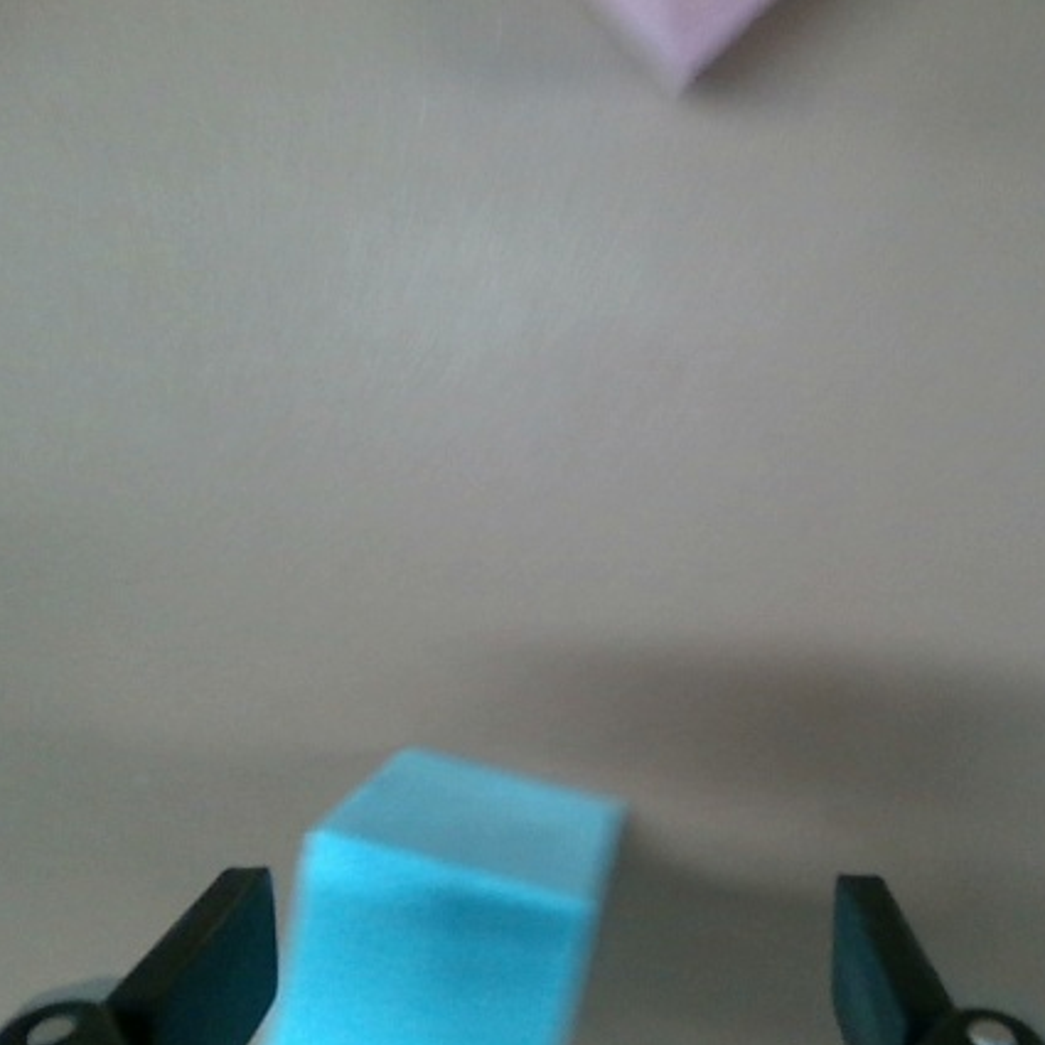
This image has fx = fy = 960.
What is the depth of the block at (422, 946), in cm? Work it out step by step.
True size ~ 6.2 cm
Edges: (294, 915), (580, 986)
Size in the image = sqrt((580 - 294)**2 + (986 - 915)**2) = 295 px
Depth = focal length * true size / size in the image = 960 * 6.2 / 295 = 20.2 cm
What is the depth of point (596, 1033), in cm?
26.0
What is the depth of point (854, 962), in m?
0.13
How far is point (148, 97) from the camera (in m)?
0.25
